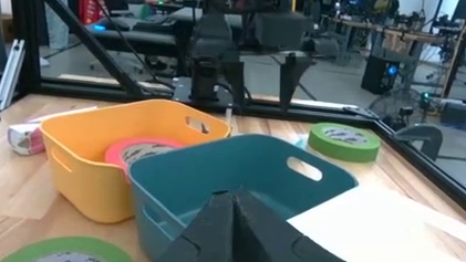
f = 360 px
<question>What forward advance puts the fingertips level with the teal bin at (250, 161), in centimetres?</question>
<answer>30.9 centimeters or so.</answer>
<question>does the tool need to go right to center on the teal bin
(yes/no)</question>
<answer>yes</answer>
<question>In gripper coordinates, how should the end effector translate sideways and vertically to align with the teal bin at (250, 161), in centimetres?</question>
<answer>Move 5.2 centimeters to the right and 12.1 centimeters down.</answer>
